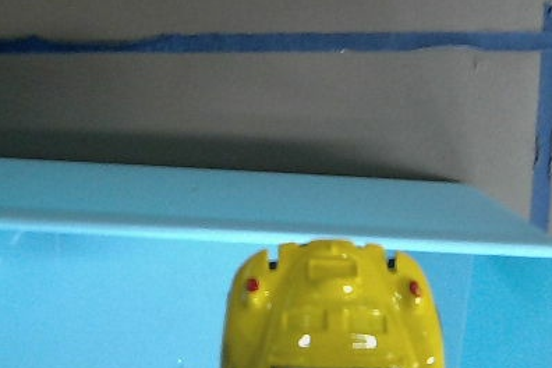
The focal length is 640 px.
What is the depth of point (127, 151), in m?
0.331
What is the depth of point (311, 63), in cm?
32.3
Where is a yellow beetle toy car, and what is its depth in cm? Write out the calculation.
Location: (332, 357)
Endpoints: (223, 347), (442, 347)
Apparent span = 442 - 223 = 219 px
Physical span ~ 4.5 cm
Distance from the camera = focal length * physical span / apparent span = 640 * 4.5 / 219 = 13.2 cm
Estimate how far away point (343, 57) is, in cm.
32.2
